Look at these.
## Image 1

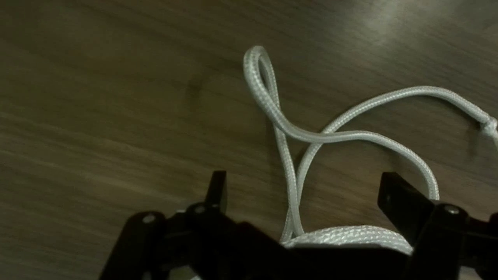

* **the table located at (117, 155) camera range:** 7 in
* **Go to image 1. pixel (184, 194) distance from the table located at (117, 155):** 2 in
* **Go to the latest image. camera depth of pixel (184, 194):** 7 in
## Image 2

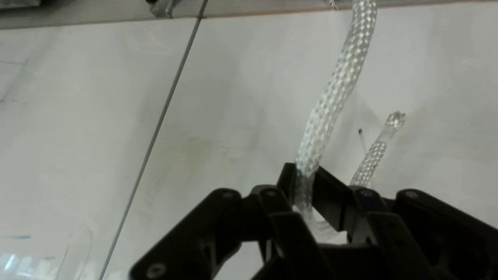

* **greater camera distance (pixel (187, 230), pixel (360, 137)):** pixel (360, 137)
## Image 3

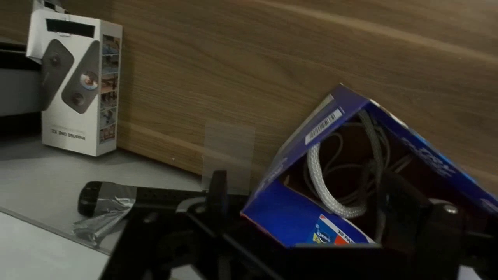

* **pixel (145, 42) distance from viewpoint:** 20 in
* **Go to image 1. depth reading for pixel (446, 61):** 8 in
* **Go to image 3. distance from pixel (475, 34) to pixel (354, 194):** 12 in
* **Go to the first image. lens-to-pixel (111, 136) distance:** 7 in
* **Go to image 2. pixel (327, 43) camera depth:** 16 in
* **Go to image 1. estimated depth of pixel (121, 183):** 7 in
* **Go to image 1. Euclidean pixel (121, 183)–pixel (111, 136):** 1 in
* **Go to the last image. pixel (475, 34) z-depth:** 16 in
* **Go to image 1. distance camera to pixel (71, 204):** 7 in
